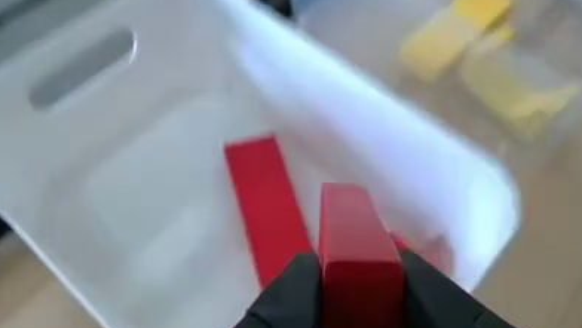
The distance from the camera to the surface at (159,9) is 9.5 inches.
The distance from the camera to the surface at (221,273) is 9.3 inches.
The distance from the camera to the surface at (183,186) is 10.4 inches.
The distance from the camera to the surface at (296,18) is 12.3 inches.
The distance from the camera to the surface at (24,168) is 9.2 inches.
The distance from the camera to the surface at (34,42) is 60.6 inches.
